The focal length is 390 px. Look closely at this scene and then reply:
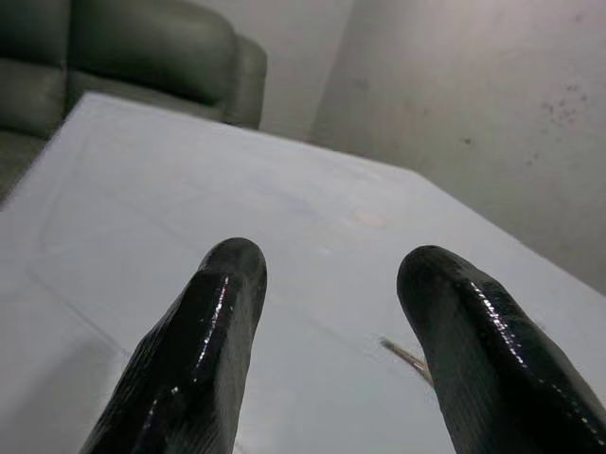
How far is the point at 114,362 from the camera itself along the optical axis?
19.5 cm

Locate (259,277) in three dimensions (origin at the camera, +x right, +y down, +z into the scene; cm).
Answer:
(-1.2, 1.2, 9.3)

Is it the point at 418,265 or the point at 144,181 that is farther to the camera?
the point at 144,181

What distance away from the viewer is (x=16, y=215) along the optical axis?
0.28 meters

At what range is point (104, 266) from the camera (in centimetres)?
26.1

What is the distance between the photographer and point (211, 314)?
66 millimetres

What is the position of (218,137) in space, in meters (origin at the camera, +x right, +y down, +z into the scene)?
(-0.162, -0.161, 0.691)

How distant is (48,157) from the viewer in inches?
15.21

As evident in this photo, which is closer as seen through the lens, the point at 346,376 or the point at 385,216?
the point at 346,376

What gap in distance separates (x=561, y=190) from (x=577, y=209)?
0.06 metres

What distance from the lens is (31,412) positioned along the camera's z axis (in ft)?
0.52

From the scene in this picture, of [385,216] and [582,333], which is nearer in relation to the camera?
[582,333]

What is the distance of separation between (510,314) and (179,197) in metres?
0.38

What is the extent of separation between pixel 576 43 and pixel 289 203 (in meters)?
0.84

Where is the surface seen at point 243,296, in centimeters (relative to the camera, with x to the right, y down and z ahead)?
(-1.3, 1.4, 7.6)

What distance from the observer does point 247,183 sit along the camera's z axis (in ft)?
1.69

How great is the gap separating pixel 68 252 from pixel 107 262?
0.03m

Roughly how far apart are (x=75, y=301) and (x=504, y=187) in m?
1.01

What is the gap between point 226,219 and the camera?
0.39 m

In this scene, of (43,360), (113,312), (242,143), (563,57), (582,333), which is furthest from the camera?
(563,57)

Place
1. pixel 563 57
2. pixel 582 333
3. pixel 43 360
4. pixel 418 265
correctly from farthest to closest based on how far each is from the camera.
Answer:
pixel 563 57 > pixel 582 333 > pixel 43 360 > pixel 418 265

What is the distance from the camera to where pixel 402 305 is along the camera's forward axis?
10.4cm

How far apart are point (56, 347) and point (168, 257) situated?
111 mm
